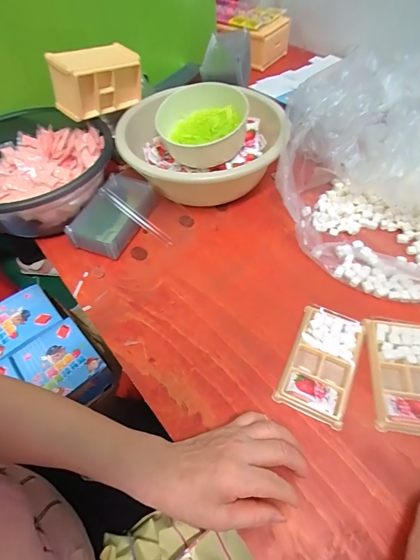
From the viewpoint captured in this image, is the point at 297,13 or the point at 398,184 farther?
the point at 297,13

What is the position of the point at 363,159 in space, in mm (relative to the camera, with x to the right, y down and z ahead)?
(259, -202, 524)

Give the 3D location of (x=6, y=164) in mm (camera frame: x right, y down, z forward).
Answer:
(-356, -202, 560)

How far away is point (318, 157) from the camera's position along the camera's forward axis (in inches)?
19.20

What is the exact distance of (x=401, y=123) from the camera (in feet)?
1.558

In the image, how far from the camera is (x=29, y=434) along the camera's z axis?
305mm

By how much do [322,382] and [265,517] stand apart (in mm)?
152

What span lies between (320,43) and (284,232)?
896mm

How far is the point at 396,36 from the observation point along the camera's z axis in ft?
3.372

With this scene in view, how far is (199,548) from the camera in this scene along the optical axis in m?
0.368

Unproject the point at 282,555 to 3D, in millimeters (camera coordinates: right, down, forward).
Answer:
(68, 258, 285)

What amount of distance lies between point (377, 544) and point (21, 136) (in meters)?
0.762

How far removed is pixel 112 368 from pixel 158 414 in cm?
39.4

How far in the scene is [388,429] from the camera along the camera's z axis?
33.9cm

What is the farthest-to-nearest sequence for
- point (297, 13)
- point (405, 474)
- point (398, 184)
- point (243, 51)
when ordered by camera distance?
1. point (297, 13)
2. point (243, 51)
3. point (398, 184)
4. point (405, 474)

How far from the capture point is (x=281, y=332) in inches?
16.25

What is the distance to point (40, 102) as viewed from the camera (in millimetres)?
542

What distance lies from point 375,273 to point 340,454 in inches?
9.88

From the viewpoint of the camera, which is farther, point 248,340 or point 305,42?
point 305,42

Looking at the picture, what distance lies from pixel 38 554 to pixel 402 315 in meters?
0.478

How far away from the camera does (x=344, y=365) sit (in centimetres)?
37.3

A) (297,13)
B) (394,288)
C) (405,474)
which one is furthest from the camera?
(297,13)

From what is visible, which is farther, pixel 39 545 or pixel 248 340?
pixel 248 340
